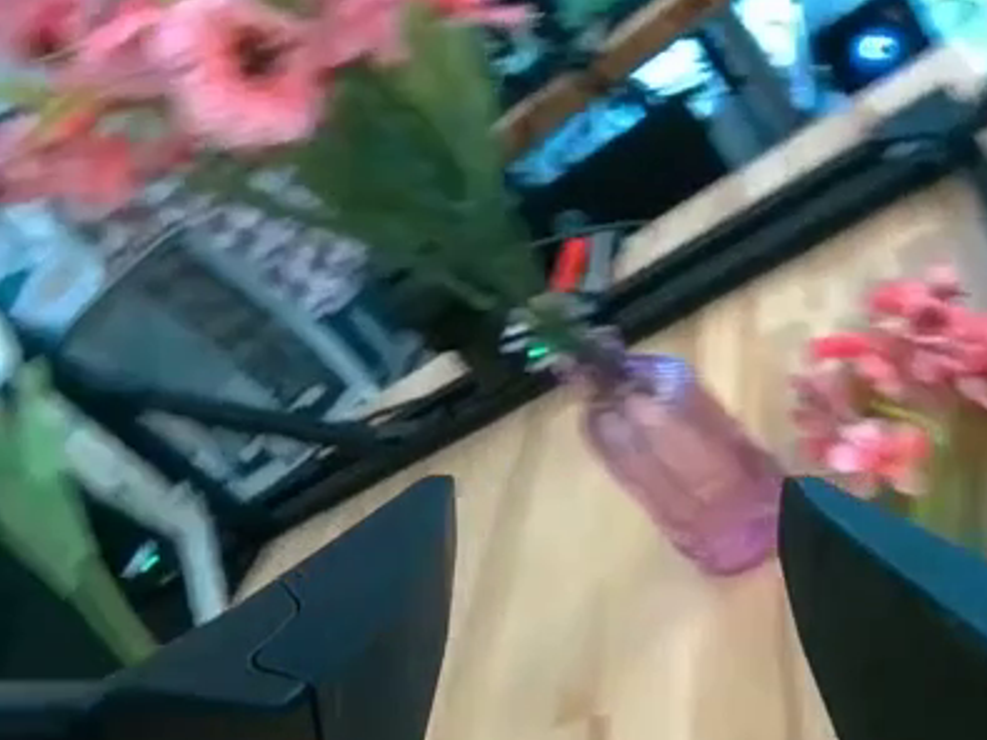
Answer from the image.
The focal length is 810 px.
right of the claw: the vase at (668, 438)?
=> Yes.
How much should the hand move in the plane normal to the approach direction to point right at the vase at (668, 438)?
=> Right 36mm, down 94mm.
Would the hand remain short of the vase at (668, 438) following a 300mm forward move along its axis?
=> No.
